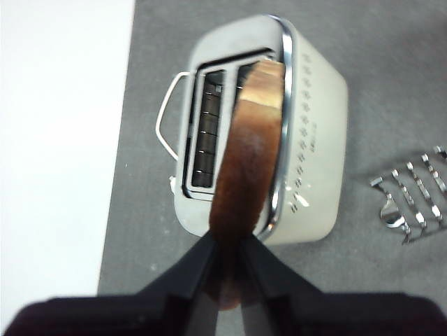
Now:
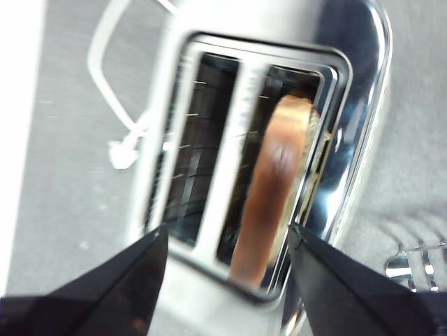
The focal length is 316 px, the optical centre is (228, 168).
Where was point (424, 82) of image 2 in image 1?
[372, 73]
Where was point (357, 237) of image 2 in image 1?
[353, 198]
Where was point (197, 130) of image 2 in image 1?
[210, 122]
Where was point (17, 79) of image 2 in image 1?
[106, 151]
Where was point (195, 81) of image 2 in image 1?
[203, 91]
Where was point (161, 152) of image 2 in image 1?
[188, 136]
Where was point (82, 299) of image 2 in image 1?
on the gripper
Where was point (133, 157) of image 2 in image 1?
hidden
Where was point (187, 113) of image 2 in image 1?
[201, 111]
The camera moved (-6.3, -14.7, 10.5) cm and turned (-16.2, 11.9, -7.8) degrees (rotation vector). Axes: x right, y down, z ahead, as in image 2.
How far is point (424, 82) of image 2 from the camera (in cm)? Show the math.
Match in image 1: (372, 73)
Lens distortion: small
Without the rotation = (372, 73) rotated by (16.2, -11.9, 7.8) degrees = (329, -6)
Disparity in x = 329 - 424 = -95 px
Pixels from centre = 329 - 228 = 101 px
Depth = (focal length * move right - pixels from centre * move ahead) / disparity = (316 * (-6.3) - 101 * 10.5) / (-95) = (-1990.8 - 1060.5) / (-95) = -3051.3 / (-95) = 32.1 cm
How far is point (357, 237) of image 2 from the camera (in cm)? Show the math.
Match in image 1: (353, 198)
Lens distortion: small
Without the rotation = (353, 198) rotated by (16.2, -11.9, 7.8) degrees = (283, 120)
Disparity in y = 120 - 237 = -117 px
Pixels from centre = 120 - 168 = -48 px
Depth = (focal length * move down - pixels from centre * move ahead) / disparity = (316 * (-14.7) - (-48) * 10.5) / (-117) = (-4645.2 - (-504)) / (-117) = -4141.2 / (-117) = 35.4 cm
